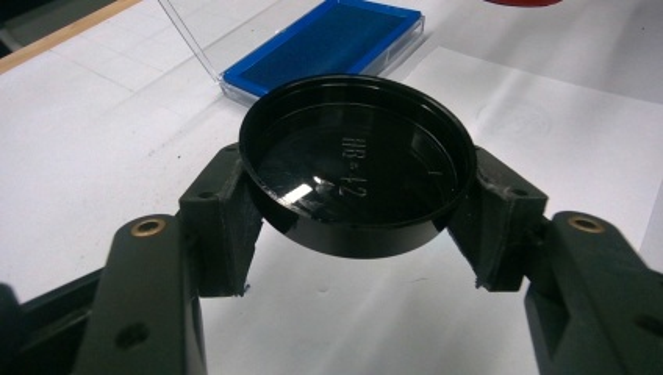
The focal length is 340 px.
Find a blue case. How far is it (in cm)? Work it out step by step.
Pixel: (329, 39)
Opposite edges: (230, 66), (424, 20)
Apparent span = sqrt((424 - 230)^2 + (66 - 20)^2) = 199 px
Actual span: about 15.0 cm
Distance from the camera = focal length * actual span / apparent span = 340 * 15.0 / 199 = 25.6 cm
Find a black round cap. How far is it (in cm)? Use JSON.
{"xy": [358, 167], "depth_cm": 10.8}
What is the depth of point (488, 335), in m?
0.130
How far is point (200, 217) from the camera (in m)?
0.076
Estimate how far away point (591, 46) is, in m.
0.229
